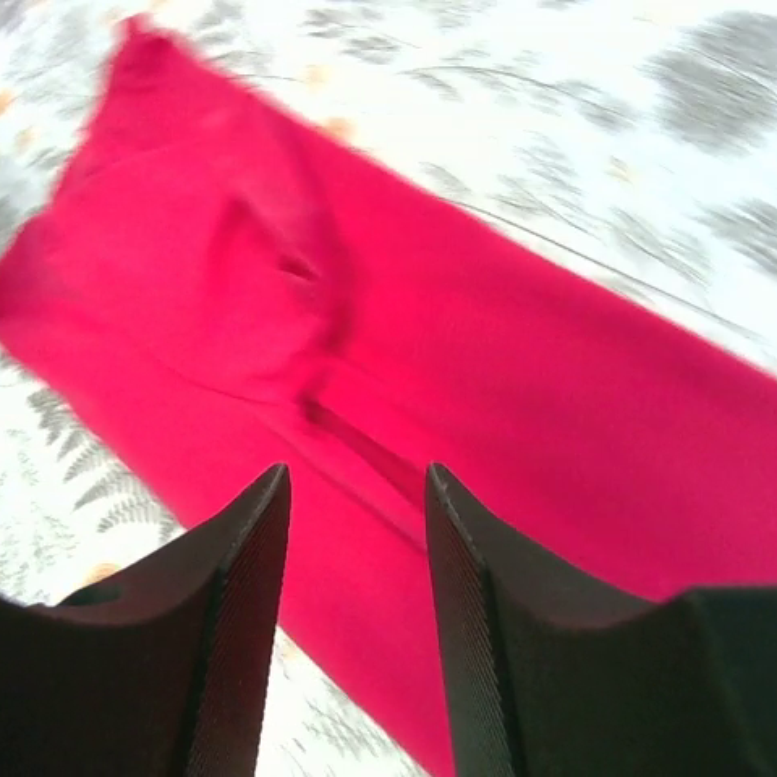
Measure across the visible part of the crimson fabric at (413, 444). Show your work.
Physical size ≈ 20.2 cm
Edge pixels: (301, 645), (522, 250)
Size in the image = sqrt((522 - 301)^2 + (645 - 250)^2) = 453 px
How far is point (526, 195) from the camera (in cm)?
28.3
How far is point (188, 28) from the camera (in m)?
0.38
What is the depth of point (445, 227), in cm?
28.9
